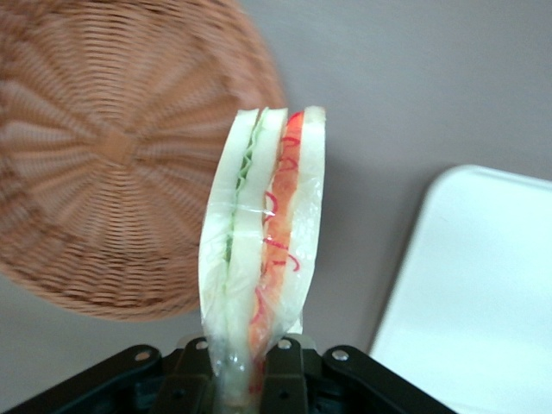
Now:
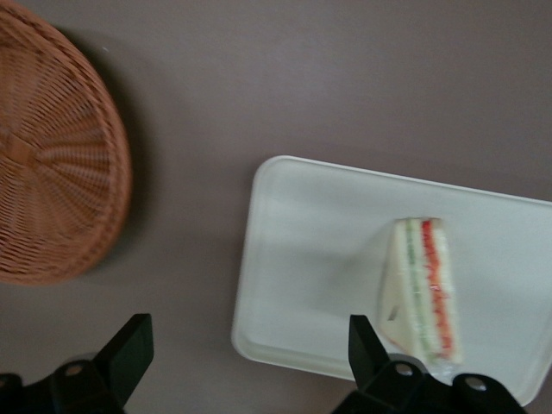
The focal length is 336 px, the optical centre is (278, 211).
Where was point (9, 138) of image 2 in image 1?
[103, 127]
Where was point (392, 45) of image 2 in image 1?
out of view
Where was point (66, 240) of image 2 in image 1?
[165, 262]
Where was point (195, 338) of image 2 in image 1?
hidden
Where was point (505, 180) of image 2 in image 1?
out of view
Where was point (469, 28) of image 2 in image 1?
out of view
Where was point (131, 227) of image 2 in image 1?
hidden
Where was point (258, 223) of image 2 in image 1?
[421, 249]
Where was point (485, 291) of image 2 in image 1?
out of view
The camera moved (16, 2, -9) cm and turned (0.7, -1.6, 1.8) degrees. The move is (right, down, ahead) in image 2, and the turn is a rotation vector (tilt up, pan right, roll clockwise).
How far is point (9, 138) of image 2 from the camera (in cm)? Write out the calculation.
In image 1: (103, 127)
Lens distortion: small
Corrected for the turn = (103, 127) rotated by (-0.7, 1.6, -1.8) degrees = (113, 138)
Disparity in x = 113 - 9 = 104 px
Pixels from centre = 113 - 278 = -165 px
Depth = (focal length * move right - pixels from centre * move ahead) / disparity = (336 * 16 - (-165) * (-9)) / 104 = (5376 - 1485) / 104 = 3891 / 104 = 37.4 cm
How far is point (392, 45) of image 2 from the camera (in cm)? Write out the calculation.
In image 1: out of view, so can't triangulate
Estimated depth ~ 32.5 cm
